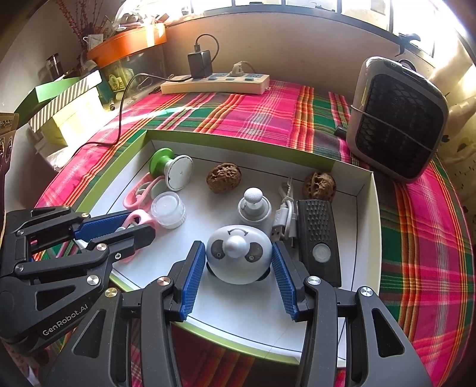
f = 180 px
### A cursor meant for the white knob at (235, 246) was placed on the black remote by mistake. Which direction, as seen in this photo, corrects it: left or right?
left

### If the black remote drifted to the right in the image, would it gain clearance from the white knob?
yes

